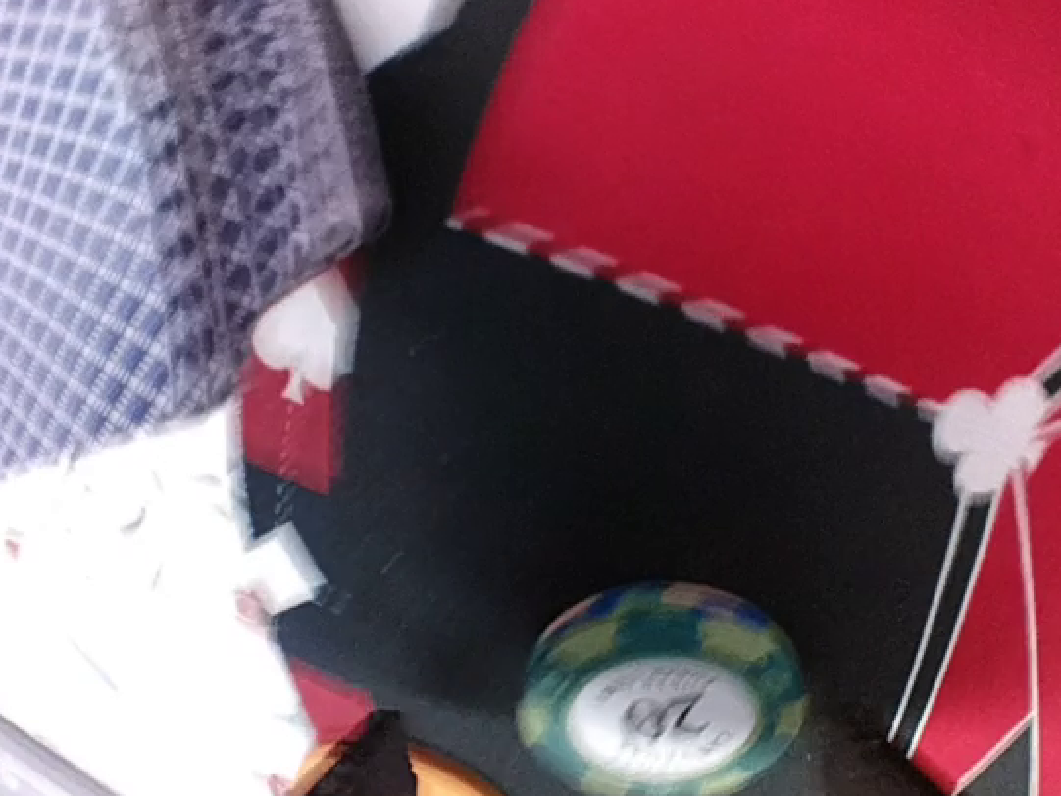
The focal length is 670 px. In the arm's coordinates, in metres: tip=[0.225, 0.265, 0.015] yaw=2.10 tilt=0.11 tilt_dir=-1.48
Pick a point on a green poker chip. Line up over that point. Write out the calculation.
Green poker chip: pixel (663, 698)
Going straight down, the gripper lands at: (616, 743)
Gap right in the picture ≈ 0.007 m
Gap up in the picture ≈ 0.016 m
Picture right, in the arm's axes = (cos(yaw), sin(yaw)) = (cos(2.10), sin(2.10)) = (-0.505, 0.863)
Picture up, in the arm's axes = (-sin(yaw), cos(yaw)) = (-0.863, -0.505)
Move = gap right × picture right + gap up × picture up = 0.007 × (-0.505, 0.863) + 0.016 × (-0.863, -0.505) = (-0.017, -0.002) m
Goal = tip + move = (0.225, 0.265) + (-0.017, -0.002) = (0.208, 0.263) m
Distance to move = √((-0.017)² + (-0.002)²) = 0.017 m
Lined up before moving (within 0.02 m)? 0.017 < 0.02, so yes
